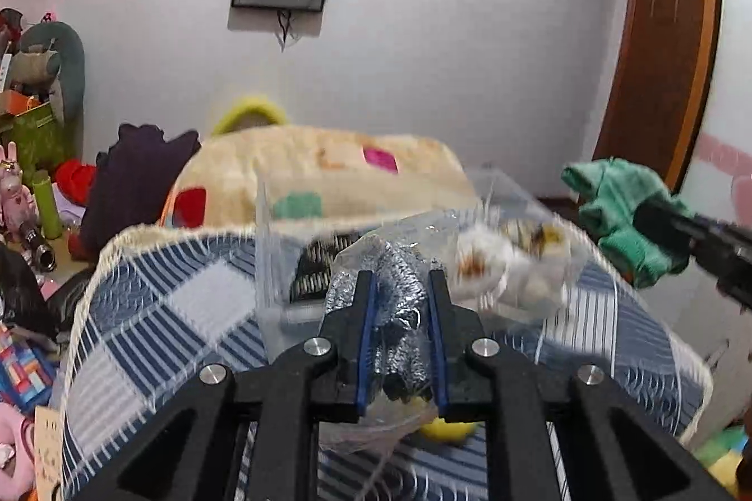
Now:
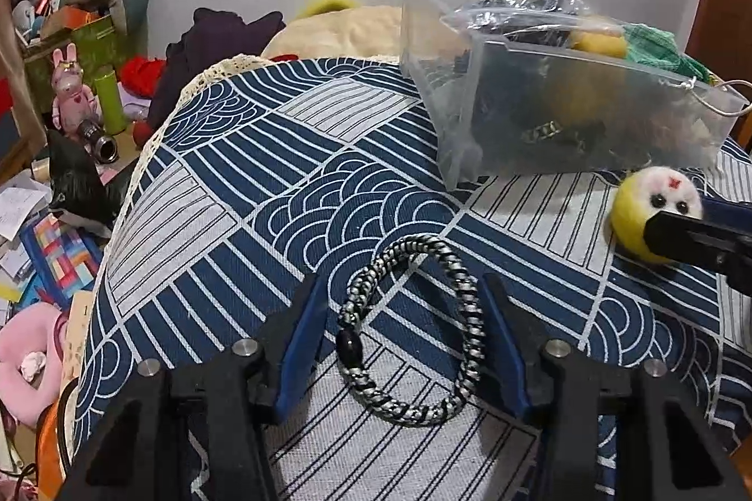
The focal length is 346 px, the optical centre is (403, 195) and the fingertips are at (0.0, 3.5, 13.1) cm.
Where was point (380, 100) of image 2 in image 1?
[243, 291]
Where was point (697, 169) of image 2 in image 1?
[540, 322]
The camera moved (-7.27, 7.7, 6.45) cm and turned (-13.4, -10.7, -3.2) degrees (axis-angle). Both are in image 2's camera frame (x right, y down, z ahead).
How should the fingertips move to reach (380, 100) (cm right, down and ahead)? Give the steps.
In image 1: (243, 291)
Lens distortion: too large to triangulate
Depth by eye: about 23.5 cm
Right of the camera: about -1.6 cm
Down from the camera: about -6.6 cm
Offset = (right, down, depth) - fingertips = (-1.6, -6.6, 23.5) - (0.0, 3.5, 13.1) = (-1.6, -10.1, 10.4) cm
Between the fingers? no
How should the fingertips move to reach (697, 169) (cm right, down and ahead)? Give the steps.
In image 1: (540, 322)
Lens distortion: too large to triangulate
Depth by eye: about 20.4 cm
Right of the camera: about 24.0 cm
Down from the camera: about -2.1 cm
Offset = (right, down, depth) - fingertips = (24.0, -2.1, 20.4) - (0.0, 3.5, 13.1) = (24.0, -5.6, 7.3) cm
Between the fingers? no
